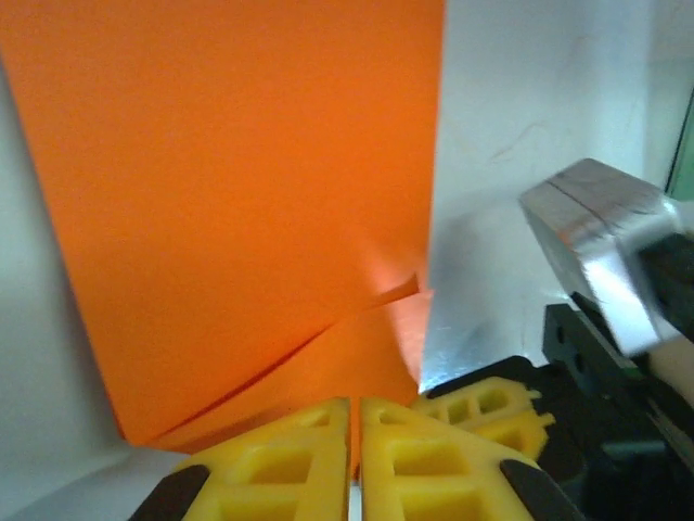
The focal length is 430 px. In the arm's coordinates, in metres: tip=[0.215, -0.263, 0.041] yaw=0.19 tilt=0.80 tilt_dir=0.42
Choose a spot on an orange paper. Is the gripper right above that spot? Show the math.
Orange paper: at (239, 195)
Where the gripper would land: (289, 378)
Gap right in the image ≈ -0.009 m
Gap up in the image ≈ 0.048 m
Image right, in the arm's axes = (cos(yaw), sin(yaw)) = (cos(0.19), sin(0.19)) = (0.982, 0.189)
Image up, in the arm's axes = (-sin(yaw), cos(yaw)) = (-0.189, 0.982)
Move = gap right × image right + gap up × image up = -0.009 × (0.982, 0.189) + 0.048 × (-0.189, 0.982) = (-0.018, 0.045) m
New position = tip + move = (0.215, -0.263) + (-0.018, 0.045) = (0.197, -0.218) m
Length of the move = √((-0.018)² + 0.045²) = 0.048 m
Lined up (within 0.02 m)? 0.048 ≥ 0.02, so no
